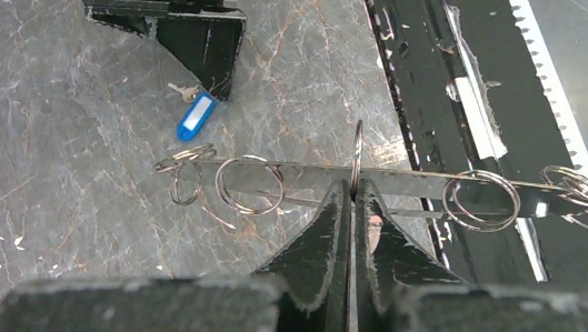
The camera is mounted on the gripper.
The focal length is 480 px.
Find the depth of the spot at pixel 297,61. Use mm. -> ~412 mm
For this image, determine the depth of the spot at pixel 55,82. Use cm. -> ~46.3 cm
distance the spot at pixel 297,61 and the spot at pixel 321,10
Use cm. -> ~5.2 cm
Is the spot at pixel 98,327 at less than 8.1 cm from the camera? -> Yes
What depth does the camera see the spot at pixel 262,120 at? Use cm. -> ~40.8 cm
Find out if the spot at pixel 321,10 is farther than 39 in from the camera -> No
